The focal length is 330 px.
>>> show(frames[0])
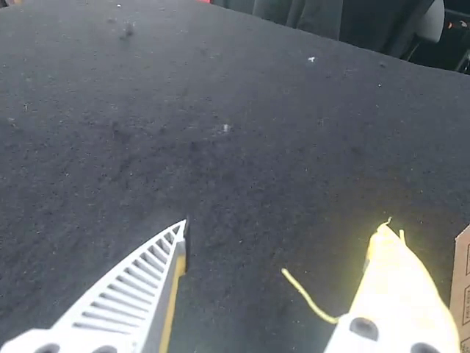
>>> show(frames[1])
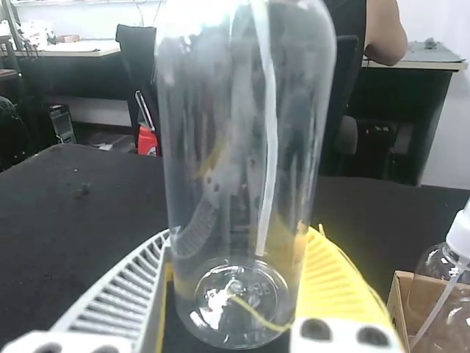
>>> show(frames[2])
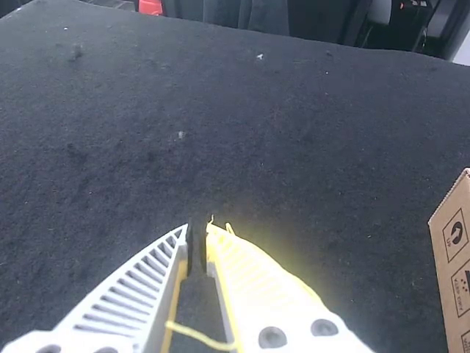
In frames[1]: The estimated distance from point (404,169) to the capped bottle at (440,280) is 147.3 centimeters.
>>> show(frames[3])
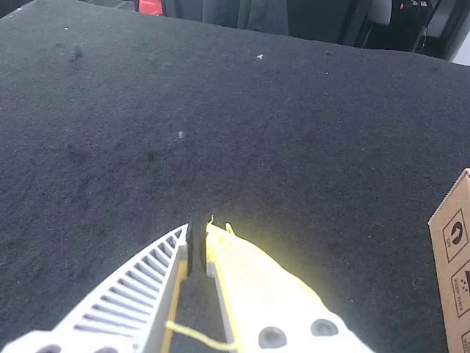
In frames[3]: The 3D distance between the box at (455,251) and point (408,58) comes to 29.3 centimeters.
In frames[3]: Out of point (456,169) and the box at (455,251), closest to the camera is the box at (455,251).
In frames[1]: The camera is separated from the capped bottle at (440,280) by 18.7 centimeters.
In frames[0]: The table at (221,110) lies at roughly 30.3 centimeters from the camera.
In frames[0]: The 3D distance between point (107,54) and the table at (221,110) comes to 14.9 centimeters.
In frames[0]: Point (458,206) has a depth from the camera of 24.8 centimeters.
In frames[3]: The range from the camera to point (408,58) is 42.3 centimeters.
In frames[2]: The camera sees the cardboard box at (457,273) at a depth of 21.5 centimeters.
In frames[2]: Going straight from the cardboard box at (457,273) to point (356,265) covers 6.1 centimeters.
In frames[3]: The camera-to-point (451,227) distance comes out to 23.1 centimeters.
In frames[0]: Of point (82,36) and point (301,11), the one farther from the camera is point (301,11).
